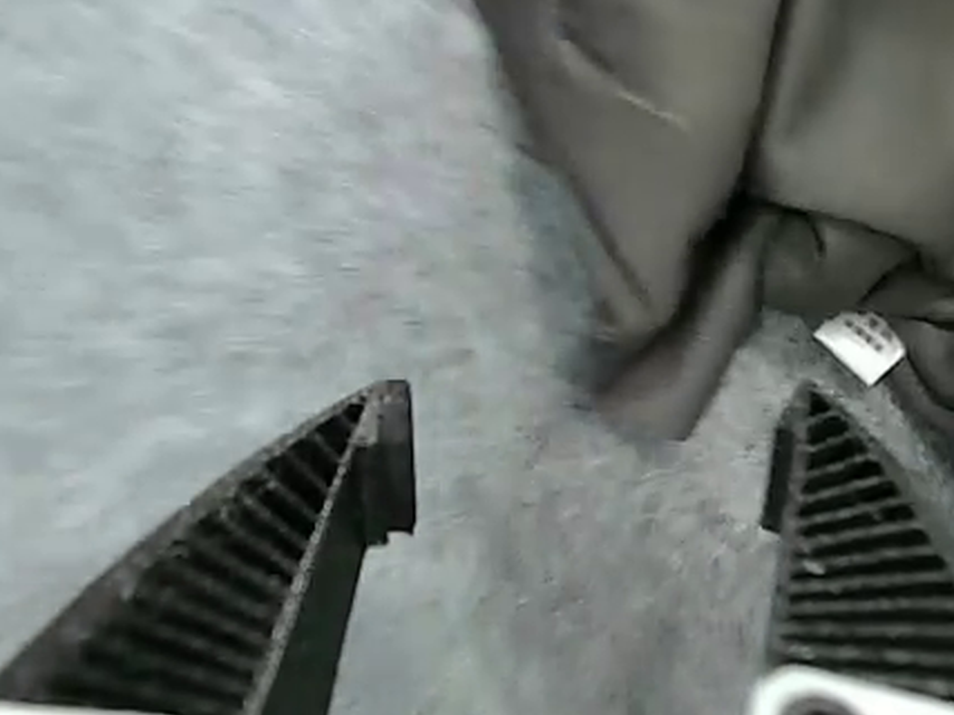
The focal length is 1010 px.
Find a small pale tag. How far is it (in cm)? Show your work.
Position in the image: (861, 338)
Endpoints: (836, 315), (891, 370)
Span in the image = sqrt((891 - 836)^2 + (370 - 315)^2) = 78 px
Actual span: about 1.1 cm
Distance from the camera = focal length * actual span / span in the image = 1010 * 1.1 / 78 = 14.2 cm
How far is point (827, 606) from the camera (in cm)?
9.1
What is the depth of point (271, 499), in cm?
11.1
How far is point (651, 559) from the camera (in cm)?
15.5
